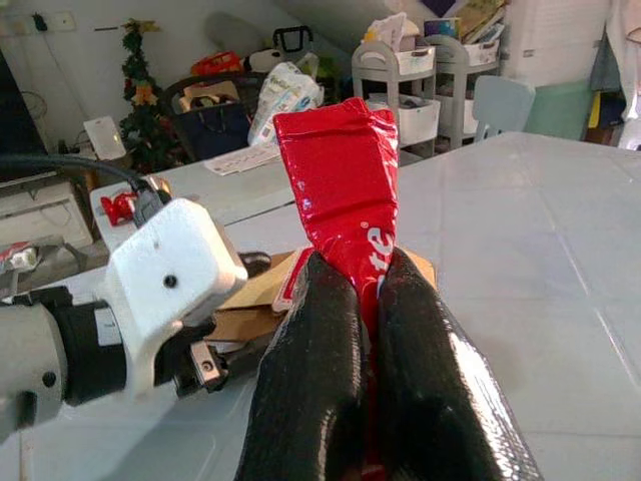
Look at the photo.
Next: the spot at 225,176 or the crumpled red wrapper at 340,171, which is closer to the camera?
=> crumpled red wrapper at 340,171
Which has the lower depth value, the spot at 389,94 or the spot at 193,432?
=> spot at 193,432
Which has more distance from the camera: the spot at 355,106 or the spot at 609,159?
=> spot at 609,159
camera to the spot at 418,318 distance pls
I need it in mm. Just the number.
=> 64
